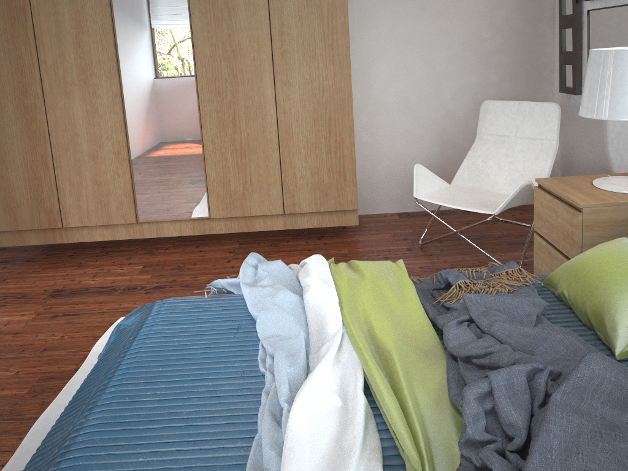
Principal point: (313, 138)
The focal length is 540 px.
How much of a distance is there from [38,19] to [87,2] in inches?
11.4

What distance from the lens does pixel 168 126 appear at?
3.10 m

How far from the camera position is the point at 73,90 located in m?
3.05

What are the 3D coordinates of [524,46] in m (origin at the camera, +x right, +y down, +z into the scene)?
(1.42, -0.62, 3.61)

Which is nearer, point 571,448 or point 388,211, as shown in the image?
point 571,448

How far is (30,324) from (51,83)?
132 centimetres

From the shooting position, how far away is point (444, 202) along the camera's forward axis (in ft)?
9.52

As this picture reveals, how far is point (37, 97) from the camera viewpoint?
3052 mm

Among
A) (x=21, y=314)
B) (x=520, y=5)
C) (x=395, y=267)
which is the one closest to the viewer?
(x=395, y=267)

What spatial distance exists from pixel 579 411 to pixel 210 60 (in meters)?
2.48

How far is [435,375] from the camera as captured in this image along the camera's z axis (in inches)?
51.7

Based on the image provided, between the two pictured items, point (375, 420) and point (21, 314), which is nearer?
point (375, 420)

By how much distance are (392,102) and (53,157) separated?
2.16 m

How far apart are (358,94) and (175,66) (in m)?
1.26

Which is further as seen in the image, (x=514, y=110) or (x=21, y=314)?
(x=514, y=110)

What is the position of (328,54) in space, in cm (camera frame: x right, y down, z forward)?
(8, -47, 302)

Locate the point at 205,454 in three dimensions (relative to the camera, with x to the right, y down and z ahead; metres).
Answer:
(-0.24, 0.71, 1.19)

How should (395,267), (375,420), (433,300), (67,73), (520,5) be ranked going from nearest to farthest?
(375,420) → (433,300) → (395,267) → (67,73) → (520,5)

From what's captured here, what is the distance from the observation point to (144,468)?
1.16m

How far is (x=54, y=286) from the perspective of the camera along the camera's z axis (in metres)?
2.90

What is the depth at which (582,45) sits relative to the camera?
10.6 feet

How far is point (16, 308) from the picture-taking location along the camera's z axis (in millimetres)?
2658

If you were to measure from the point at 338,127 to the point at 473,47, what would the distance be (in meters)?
1.20
